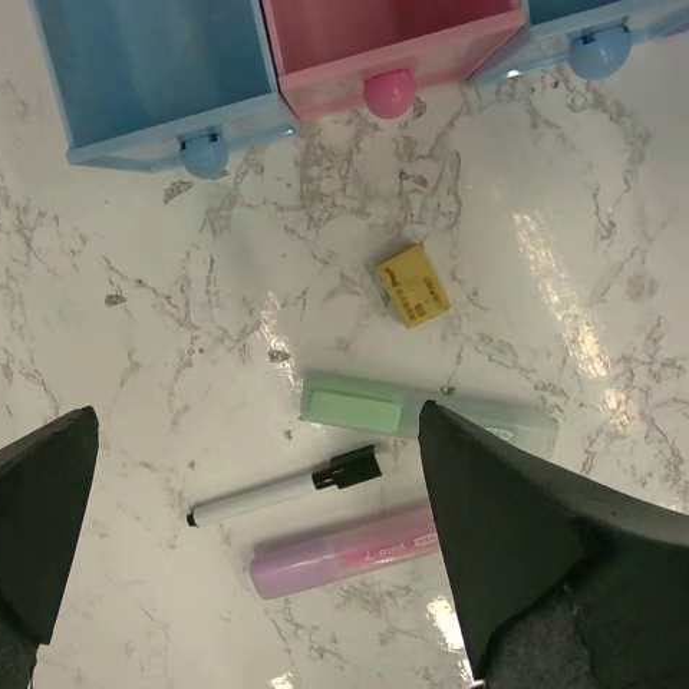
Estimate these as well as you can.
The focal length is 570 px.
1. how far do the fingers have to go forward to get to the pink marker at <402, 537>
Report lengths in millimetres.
23 millimetres.
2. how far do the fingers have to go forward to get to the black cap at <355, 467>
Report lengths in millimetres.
48 millimetres.
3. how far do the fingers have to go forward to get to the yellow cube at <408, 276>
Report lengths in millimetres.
100 millimetres.
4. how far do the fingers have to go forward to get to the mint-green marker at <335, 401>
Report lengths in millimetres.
65 millimetres.
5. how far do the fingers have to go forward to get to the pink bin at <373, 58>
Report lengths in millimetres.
96 millimetres.
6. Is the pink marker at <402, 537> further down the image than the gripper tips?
Yes.
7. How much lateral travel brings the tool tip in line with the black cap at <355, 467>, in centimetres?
Right by 4.7 centimetres.
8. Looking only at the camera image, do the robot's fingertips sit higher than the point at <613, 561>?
Yes.
